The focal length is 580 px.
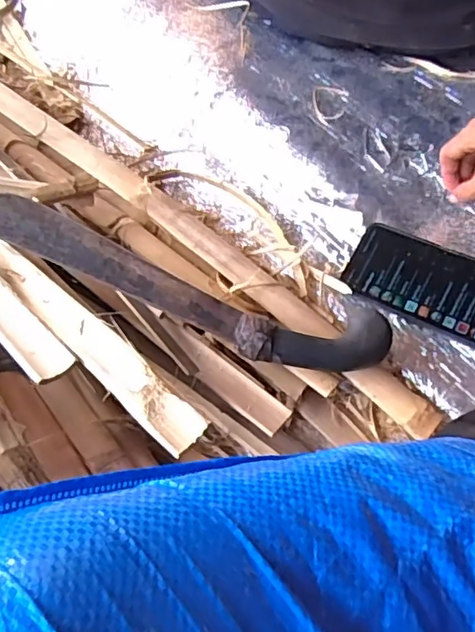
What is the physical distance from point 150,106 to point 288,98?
166 millimetres

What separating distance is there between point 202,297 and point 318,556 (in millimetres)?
282

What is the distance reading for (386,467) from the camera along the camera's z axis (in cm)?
30.0

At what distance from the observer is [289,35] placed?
0.740 m

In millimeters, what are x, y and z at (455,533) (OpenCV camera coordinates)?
(101, 101, 270)

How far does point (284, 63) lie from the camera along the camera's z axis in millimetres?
724

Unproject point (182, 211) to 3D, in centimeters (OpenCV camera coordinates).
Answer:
(-5.5, -10.5, 58.2)

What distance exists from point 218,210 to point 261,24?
11.30 inches

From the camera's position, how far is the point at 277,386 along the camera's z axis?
1.659 feet

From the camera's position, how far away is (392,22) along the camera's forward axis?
66.0cm

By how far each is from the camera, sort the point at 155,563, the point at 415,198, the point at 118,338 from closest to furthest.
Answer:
the point at 155,563
the point at 118,338
the point at 415,198

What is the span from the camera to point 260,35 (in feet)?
2.458

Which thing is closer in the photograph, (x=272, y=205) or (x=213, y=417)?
(x=213, y=417)

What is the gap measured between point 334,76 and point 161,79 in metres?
0.214

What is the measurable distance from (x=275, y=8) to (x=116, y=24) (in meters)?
0.230

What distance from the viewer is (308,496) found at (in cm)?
26.9

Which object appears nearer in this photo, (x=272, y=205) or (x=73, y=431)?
(x=73, y=431)

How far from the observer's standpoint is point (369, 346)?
1.626 feet

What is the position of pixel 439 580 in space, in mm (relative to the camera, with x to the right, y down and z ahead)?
(90, 118, 259)

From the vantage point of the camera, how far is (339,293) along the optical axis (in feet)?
1.882

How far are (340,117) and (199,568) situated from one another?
571 millimetres

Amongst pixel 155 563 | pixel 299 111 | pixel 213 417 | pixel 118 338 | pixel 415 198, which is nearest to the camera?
pixel 155 563
